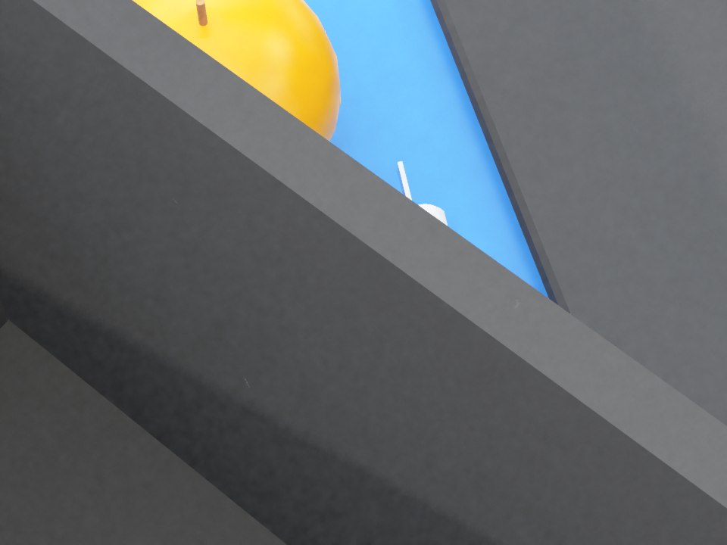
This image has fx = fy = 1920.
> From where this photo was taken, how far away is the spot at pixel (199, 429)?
approx. 52.1 cm
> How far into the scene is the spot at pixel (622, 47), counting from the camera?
approx. 61.5 cm
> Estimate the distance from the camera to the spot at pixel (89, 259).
approx. 47.4 cm
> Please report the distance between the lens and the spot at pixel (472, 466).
approx. 39.2 cm
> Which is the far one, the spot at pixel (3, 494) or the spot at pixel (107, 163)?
the spot at pixel (3, 494)
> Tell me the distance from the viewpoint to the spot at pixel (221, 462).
approx. 53.0 cm
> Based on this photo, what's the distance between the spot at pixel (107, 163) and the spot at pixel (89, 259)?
approx. 6.7 cm
